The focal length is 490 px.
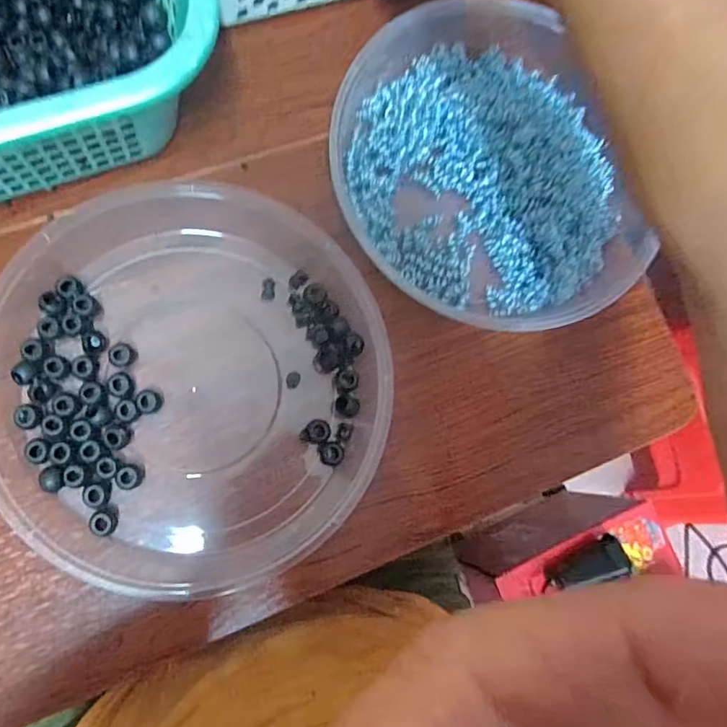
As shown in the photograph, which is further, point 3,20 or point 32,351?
point 3,20

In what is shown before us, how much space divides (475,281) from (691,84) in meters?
0.171

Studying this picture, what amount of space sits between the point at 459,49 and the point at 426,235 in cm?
14.2

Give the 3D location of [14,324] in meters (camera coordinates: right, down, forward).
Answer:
(-0.218, -0.024, 0.275)

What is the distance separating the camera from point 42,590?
10.05 inches

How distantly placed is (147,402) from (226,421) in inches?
1.97

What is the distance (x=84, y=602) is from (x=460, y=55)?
1.460 feet

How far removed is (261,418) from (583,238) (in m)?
0.251

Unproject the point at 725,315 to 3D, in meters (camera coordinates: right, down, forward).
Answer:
(0.131, -0.017, 0.204)

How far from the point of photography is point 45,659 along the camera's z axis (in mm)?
248

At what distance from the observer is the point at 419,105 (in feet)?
1.167

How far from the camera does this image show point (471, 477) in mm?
335

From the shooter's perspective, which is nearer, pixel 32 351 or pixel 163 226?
pixel 32 351

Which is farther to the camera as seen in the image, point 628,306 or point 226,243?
point 628,306

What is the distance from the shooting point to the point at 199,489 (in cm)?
28.9

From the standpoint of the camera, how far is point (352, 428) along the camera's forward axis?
0.313 meters

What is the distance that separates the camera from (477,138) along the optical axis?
1.157 ft

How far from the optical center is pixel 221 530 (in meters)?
0.285

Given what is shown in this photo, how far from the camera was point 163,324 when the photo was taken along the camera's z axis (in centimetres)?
30.4

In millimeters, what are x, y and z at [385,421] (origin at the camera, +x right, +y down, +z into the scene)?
(10, 35, 289)

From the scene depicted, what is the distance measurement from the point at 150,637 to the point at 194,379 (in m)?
0.157
